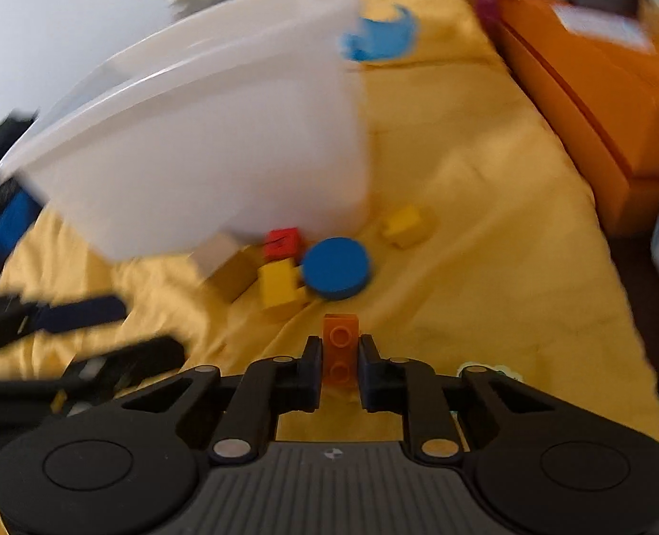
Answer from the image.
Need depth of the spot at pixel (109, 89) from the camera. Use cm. 26.8
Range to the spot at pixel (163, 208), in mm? 205
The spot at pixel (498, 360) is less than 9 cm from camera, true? no
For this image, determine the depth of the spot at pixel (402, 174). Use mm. 235
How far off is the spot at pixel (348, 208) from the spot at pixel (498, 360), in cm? 11.6
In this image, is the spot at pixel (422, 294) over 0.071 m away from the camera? yes
